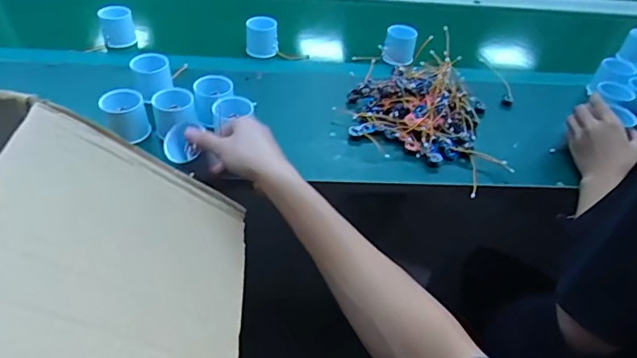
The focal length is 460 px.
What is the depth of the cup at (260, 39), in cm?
79.6
